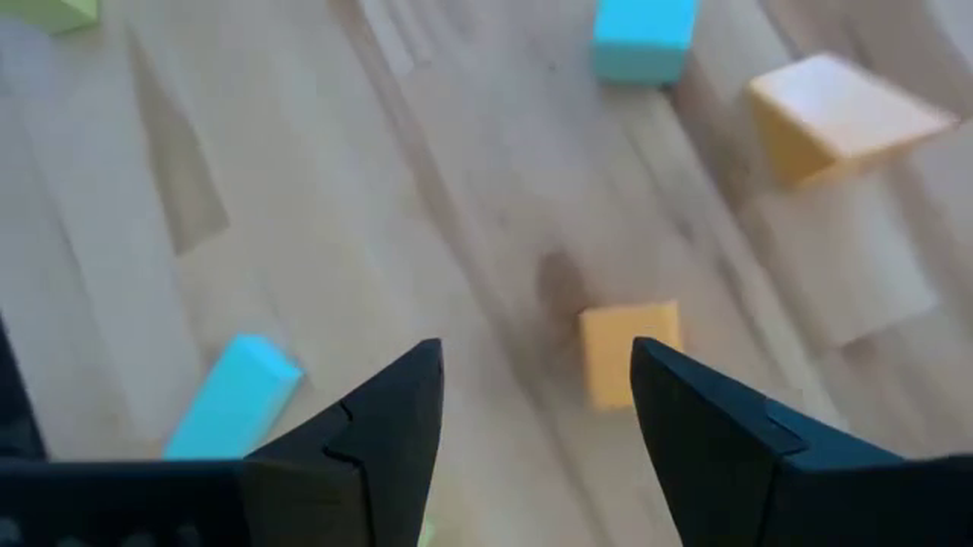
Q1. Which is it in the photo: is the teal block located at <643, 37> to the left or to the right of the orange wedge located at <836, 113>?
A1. Left

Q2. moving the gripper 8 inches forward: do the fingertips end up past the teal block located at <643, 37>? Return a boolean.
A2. True

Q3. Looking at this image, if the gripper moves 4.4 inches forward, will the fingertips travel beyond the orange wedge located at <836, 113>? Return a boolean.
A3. True

